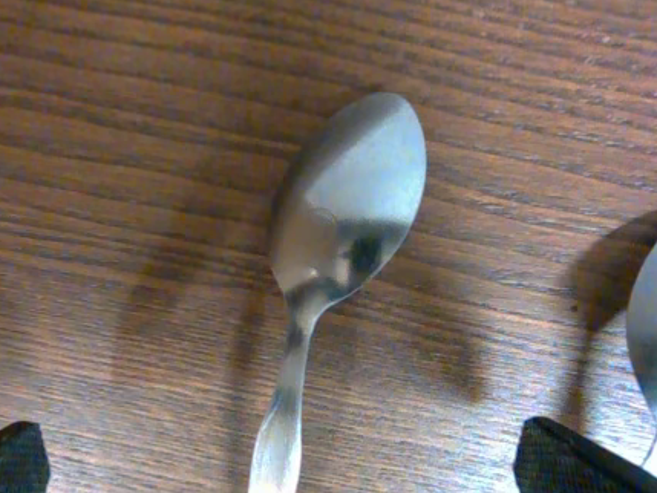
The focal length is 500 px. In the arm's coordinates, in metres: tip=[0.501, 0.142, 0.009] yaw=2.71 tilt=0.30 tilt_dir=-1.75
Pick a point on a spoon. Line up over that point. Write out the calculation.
Spoon: pixel (346, 202)
Going straight down, the gripper lands at: (283, 429)
Error right in the image ≈ 0.012 m
Error up in the image ≈ 0.046 m
Image right, in the arm's axes = (cos(yaw), sin(yaw)) = (cos(2.71), sin(2.71)) = (-0.908, 0.418)
Image up, in the arm's axes = (-sin(yaw), cos(yaw)) = (-0.418, -0.908)
Move = error right * image right + error up * image up = 0.012 * (-0.908, 0.418) + 0.046 * (-0.418, -0.908) = (-0.030, -0.037) m
Target = tip + move = (0.501, 0.142) + (-0.030, -0.037) = (0.471, 0.105) m
Length of the move = sqrt((-0.030)^2 + (-0.037)^2) = 0.048 m
Lined up to begin with (within 0.02 m)? 0.048 >= 0.02, so no
